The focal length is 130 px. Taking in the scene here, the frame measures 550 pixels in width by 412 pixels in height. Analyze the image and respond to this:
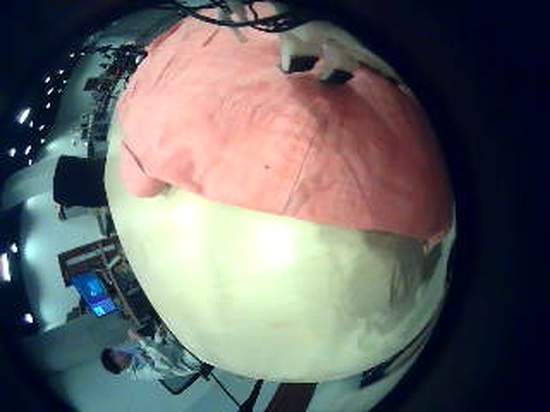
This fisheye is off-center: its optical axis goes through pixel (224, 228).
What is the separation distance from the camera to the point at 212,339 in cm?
17.6

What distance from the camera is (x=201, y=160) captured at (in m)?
0.087

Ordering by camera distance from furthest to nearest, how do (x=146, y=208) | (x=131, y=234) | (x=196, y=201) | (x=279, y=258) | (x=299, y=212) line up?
(x=131, y=234), (x=146, y=208), (x=196, y=201), (x=279, y=258), (x=299, y=212)

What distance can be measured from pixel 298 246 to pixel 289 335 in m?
0.097

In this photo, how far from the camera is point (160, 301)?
259 mm

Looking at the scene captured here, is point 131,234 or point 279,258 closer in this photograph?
point 279,258

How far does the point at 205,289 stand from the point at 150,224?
126mm

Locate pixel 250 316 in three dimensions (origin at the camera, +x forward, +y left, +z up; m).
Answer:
(0.114, -0.026, -0.091)

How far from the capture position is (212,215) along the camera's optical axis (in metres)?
0.109

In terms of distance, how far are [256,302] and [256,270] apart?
0.036 meters

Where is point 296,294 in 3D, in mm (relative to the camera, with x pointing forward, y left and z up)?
(83, -54, -50)

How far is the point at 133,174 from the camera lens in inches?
4.35

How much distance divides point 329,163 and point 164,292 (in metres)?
0.294

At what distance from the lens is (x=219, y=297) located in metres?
0.132

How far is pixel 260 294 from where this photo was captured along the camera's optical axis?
101 millimetres

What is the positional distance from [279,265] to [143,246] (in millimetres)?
237

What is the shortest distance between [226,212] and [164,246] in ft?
0.383

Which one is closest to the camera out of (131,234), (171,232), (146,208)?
(171,232)

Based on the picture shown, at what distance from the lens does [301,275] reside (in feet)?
0.257

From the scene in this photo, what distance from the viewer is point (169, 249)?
16.4 cm

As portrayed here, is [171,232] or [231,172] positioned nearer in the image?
[231,172]

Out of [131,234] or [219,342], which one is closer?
[219,342]

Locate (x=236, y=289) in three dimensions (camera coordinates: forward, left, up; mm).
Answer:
(115, -11, -58)
